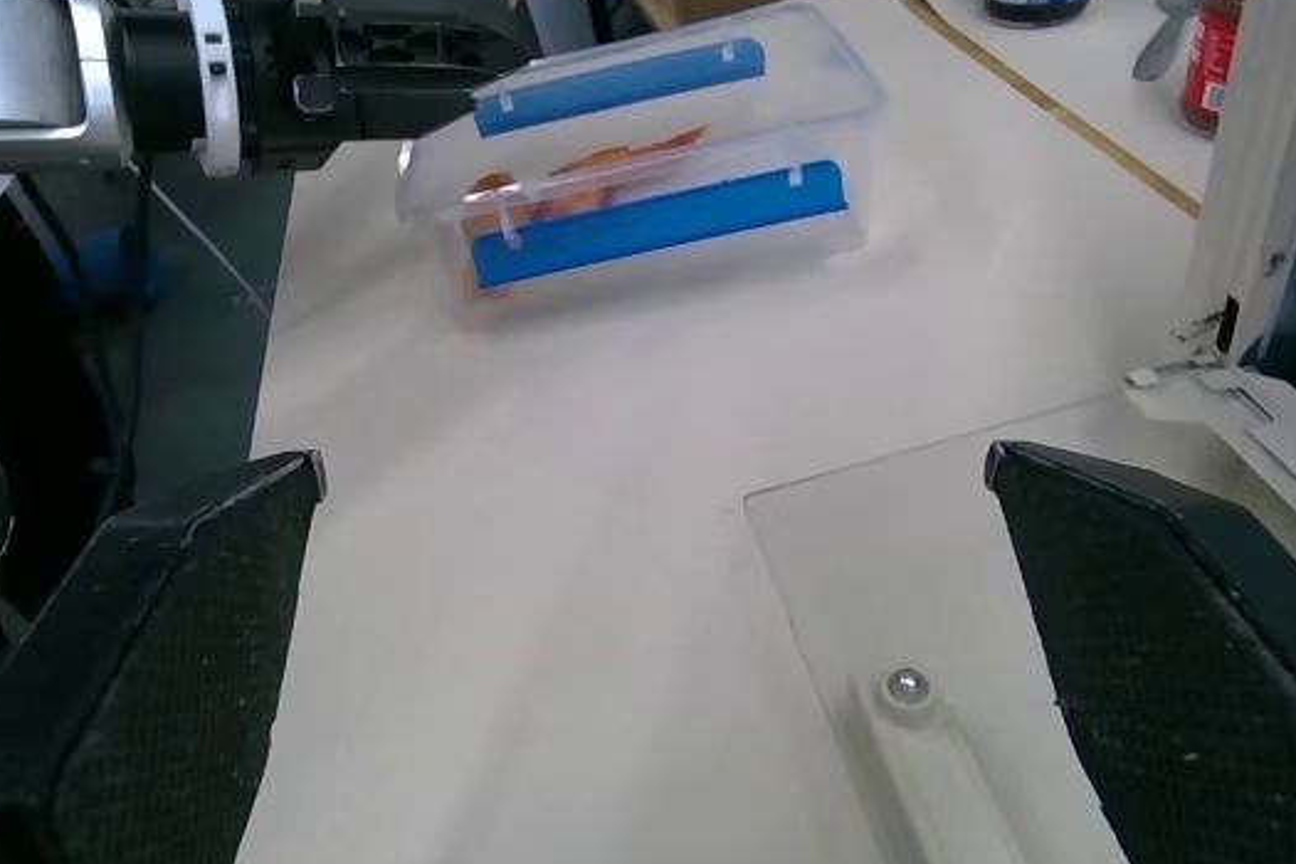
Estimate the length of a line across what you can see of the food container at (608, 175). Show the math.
Actual span: about 18.3 cm
Edges: (417, 221), (880, 110)
Span in pixels = sqrt((880 - 417)^2 + (221 - 110)^2) = 476 px
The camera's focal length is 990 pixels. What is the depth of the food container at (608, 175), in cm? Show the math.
Depth = focal length * actual span / span in pixels = 990 * 18.3 / 476 = 38.1 cm
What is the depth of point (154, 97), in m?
0.332
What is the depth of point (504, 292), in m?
0.442
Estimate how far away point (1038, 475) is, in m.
0.093
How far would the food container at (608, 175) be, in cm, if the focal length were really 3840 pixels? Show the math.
Depth = focal length * actual span / span in pixels = 3840 * 18.3 / 476 = 147.6 cm
